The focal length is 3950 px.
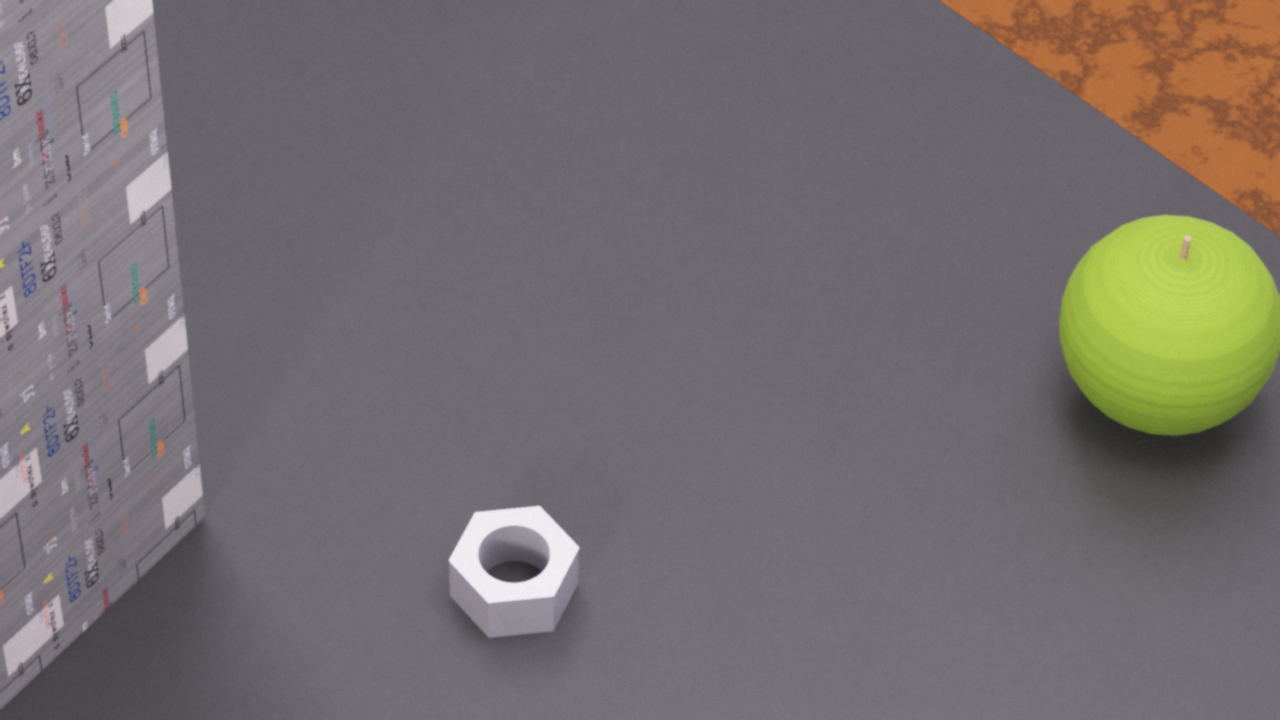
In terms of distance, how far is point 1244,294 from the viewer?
136.6cm

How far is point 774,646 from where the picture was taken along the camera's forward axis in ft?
4.42

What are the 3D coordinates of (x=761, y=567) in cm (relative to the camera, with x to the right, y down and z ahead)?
(4.2, 7.2, 136.8)

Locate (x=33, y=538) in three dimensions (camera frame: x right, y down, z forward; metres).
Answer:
(-0.197, 0.058, 1.283)

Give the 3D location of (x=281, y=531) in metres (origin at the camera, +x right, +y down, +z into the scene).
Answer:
(-0.125, 0.060, 1.374)

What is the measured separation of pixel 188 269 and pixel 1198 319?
37.0cm

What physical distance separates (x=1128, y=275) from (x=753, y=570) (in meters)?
0.17

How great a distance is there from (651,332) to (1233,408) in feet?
0.70

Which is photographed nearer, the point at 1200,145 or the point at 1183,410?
the point at 1183,410

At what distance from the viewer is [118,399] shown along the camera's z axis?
1285mm

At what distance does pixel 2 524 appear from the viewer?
1262 mm

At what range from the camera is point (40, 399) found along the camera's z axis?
1243 millimetres

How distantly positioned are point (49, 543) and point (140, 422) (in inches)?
1.96

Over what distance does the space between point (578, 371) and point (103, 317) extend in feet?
0.75

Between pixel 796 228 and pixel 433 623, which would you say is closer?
pixel 433 623

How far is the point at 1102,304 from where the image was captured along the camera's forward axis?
4.492 feet

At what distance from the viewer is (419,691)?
4.369ft

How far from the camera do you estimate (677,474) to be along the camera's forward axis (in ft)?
4.57

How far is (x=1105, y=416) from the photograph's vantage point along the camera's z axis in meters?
1.42

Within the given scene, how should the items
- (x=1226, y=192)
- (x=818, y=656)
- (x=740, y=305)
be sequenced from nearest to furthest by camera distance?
(x=818, y=656)
(x=740, y=305)
(x=1226, y=192)

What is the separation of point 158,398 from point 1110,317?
32.8 centimetres

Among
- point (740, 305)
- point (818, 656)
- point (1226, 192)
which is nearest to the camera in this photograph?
point (818, 656)
